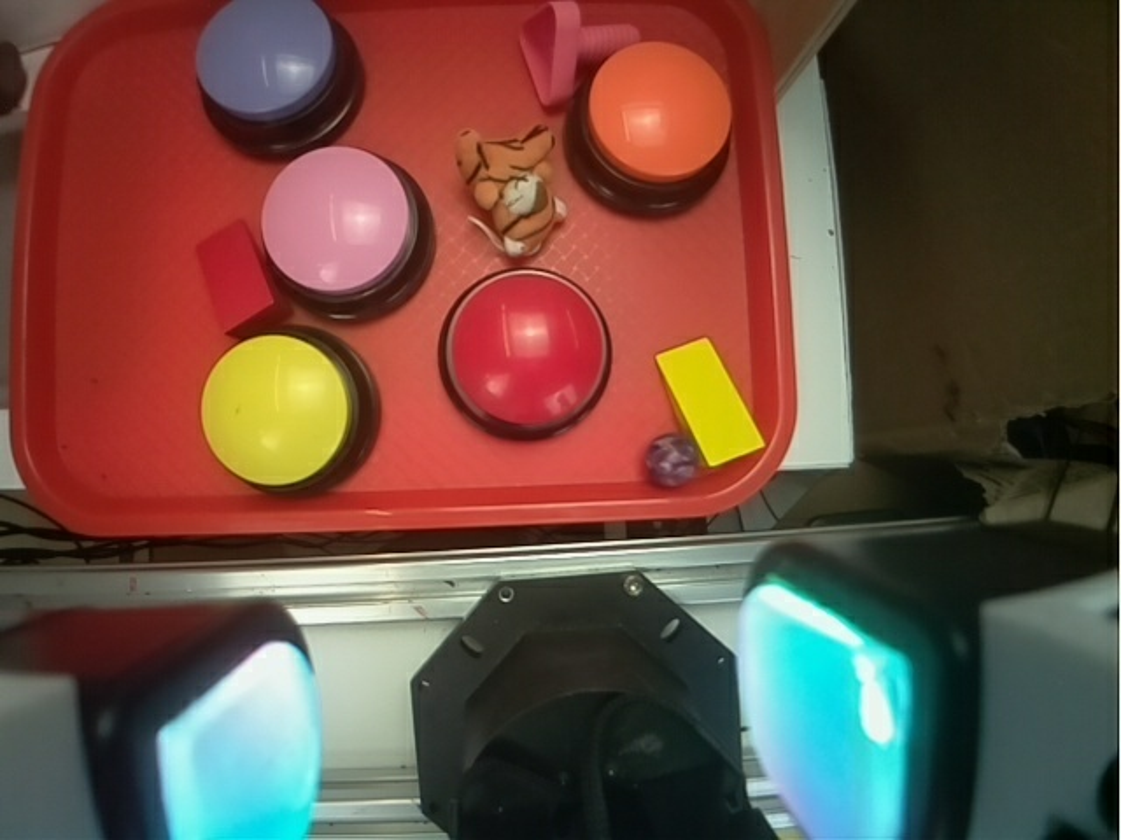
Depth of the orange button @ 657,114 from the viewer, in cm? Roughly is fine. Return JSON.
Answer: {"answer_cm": 27}
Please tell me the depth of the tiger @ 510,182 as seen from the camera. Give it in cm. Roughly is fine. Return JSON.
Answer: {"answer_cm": 28}
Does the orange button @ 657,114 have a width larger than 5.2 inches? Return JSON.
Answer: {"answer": false}
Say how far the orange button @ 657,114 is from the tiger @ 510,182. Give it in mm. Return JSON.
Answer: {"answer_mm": 79}
